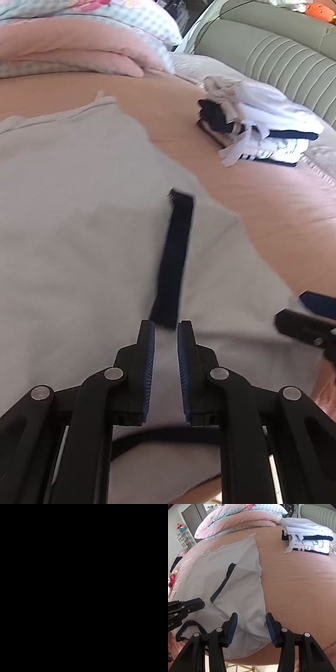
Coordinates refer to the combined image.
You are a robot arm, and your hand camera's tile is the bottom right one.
- What's the distance to the folded cuff @ x=224, y=583 from the camera position (cm)? A rough figure will do. Reply in plain English.
- Close to 18 cm.
- For my depth test, please say which of the spot at pixel x=272, y=657 and the spot at pixel x=198, y=591 is the farther object. Reply in plain English.
- That would be the spot at pixel x=198, y=591.
- the depth at the spot at pixel x=318, y=577 (cm)? A rough figure will do. Reply in plain English.
- 16 cm or so.
- Can you tell how far the spot at pixel x=294, y=576 is from the camera (cm)? A rough figure will do. Reply in plain English.
- Somewhere near 18 cm.
- Of the two, the spot at pixel x=211, y=601 and the spot at pixel x=242, y=556, which is closest to the camera? Reply in plain English.
- the spot at pixel x=211, y=601
- Between the spot at pixel x=198, y=591 and the folded cuff @ x=224, y=583, what's the distance (cm)? A rough figure will do. Reply in plain English.
- Just about 10 cm.
- Based on this photo, what's the distance between the spot at pixel x=318, y=577 and the spot at pixel x=294, y=576 (cm)? A rough figure will do. Reply in plain English.
- Straight line: 7 cm.
